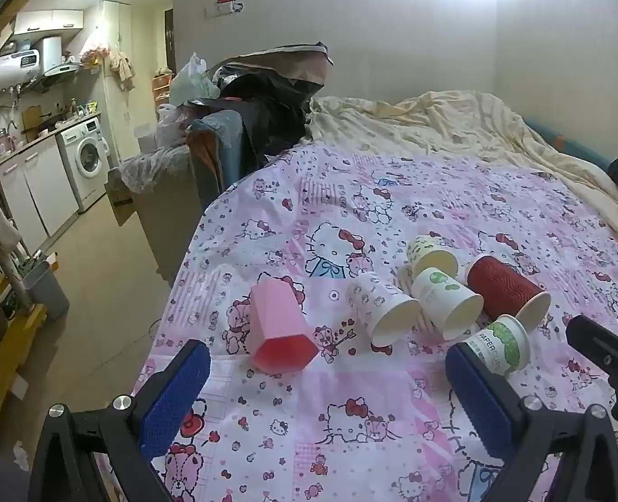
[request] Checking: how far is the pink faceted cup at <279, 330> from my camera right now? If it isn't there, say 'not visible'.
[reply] 249 millimetres
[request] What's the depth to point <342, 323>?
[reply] 339 millimetres
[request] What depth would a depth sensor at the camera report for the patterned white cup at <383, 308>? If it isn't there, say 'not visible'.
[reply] 275 millimetres
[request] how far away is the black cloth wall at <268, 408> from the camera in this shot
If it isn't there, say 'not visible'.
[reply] not visible
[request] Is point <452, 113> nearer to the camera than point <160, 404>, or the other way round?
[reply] point <160, 404>
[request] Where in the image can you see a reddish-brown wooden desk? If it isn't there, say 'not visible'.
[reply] not visible
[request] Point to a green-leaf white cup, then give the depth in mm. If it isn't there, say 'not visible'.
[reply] <446, 300>, 287 millimetres
